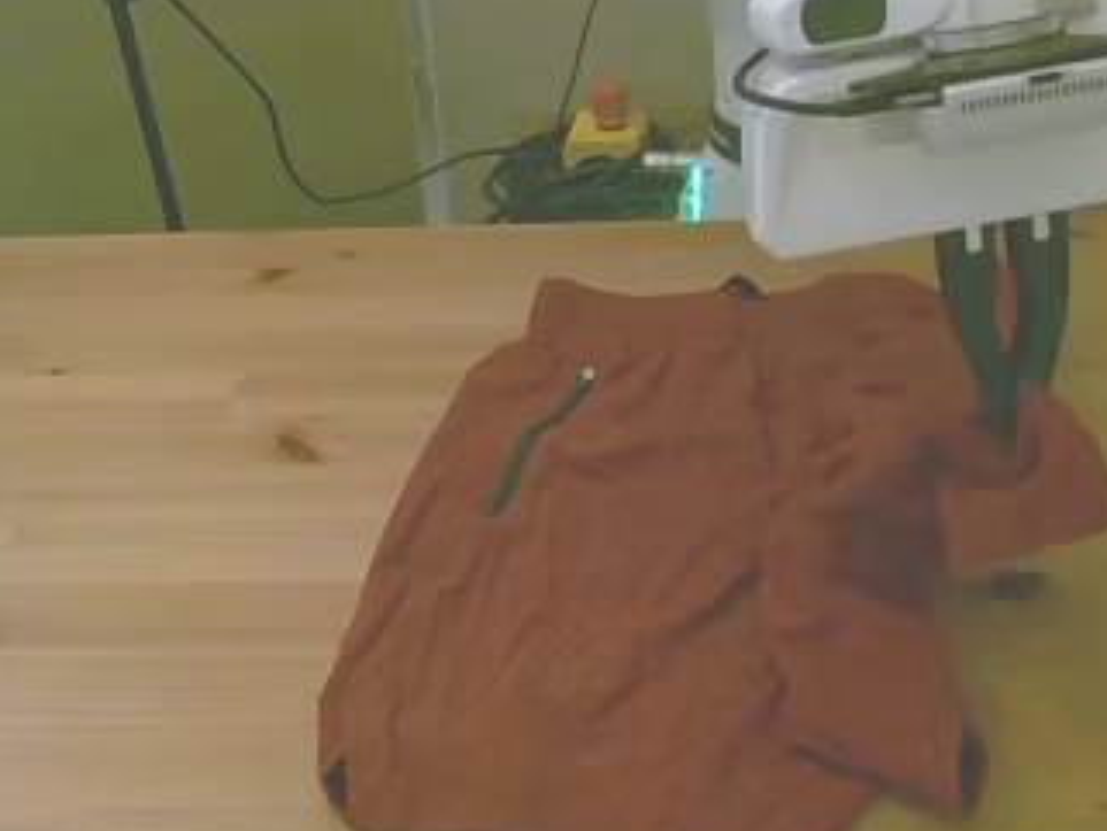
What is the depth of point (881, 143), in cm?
52.1
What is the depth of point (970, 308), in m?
0.548
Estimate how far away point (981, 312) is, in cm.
54.8
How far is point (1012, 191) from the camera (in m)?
0.527
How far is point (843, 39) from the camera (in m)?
0.494
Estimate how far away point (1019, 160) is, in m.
0.524
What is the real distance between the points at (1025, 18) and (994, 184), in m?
0.069
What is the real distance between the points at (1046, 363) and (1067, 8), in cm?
14.7
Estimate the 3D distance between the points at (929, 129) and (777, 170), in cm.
6.2
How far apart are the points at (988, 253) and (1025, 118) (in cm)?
5.5
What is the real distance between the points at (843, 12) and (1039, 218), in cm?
12.2
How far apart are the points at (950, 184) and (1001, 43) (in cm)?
5.7
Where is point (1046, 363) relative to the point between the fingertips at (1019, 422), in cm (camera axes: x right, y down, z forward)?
0.5, -2.5, -1.9
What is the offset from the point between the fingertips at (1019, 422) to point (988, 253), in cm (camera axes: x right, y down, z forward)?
-2.3, -7.0, -3.3
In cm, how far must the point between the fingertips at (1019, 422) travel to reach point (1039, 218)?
9.1
